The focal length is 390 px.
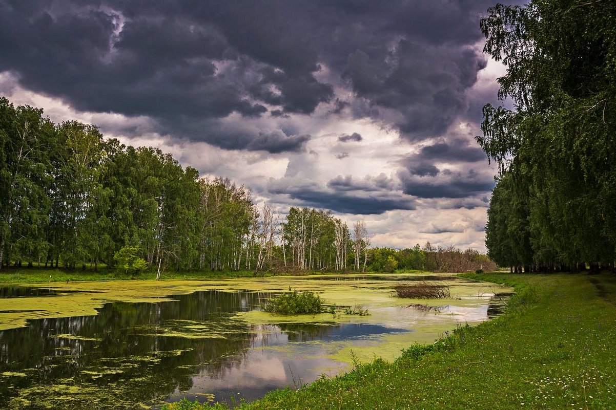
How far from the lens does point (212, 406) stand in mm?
8102

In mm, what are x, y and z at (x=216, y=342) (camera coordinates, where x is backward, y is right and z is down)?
(-14219, -3328, 4968)

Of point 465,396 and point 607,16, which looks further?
point 607,16

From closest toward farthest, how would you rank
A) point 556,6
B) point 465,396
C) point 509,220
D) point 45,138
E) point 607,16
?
point 465,396, point 607,16, point 556,6, point 45,138, point 509,220

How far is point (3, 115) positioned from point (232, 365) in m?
45.3

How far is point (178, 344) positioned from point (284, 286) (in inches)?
1174

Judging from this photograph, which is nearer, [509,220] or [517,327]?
[517,327]

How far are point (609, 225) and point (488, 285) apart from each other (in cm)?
3403

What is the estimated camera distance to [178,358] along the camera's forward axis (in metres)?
11.8

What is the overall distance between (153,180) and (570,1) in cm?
5209

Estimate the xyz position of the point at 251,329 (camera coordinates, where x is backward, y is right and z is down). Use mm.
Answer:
(-16953, -2443, 5393)

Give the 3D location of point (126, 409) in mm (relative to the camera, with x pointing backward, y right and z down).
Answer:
(-7883, -3633, 4101)

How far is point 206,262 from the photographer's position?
70.4 meters

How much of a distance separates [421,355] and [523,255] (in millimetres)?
51742

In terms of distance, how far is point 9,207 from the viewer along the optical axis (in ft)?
132

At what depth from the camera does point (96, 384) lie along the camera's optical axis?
30.8 ft

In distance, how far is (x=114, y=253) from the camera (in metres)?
49.5

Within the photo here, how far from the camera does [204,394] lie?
8.97m

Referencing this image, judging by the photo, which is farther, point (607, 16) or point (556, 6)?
point (556, 6)

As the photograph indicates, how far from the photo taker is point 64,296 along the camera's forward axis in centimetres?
2642

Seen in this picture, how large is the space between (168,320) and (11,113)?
38145 mm

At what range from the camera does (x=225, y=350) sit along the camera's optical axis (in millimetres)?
13031

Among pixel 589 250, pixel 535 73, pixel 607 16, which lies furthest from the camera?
pixel 589 250
